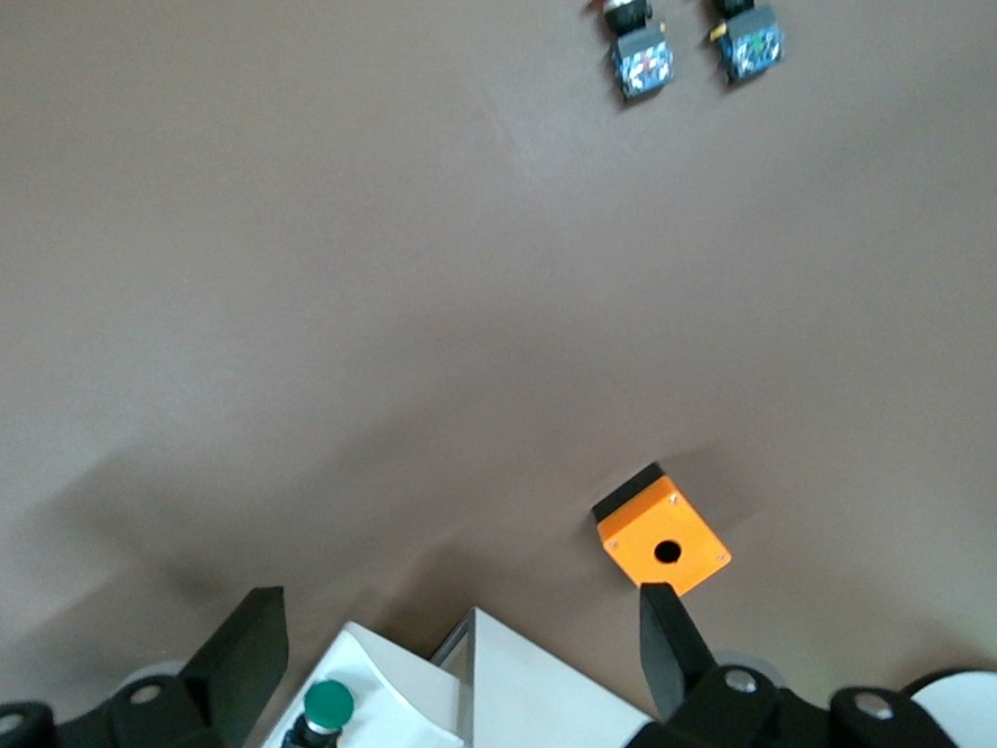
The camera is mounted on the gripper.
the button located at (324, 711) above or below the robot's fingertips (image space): Below.
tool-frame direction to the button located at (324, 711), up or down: Down.
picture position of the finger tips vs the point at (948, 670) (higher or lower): Higher.
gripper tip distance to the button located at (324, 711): 39.5 cm.
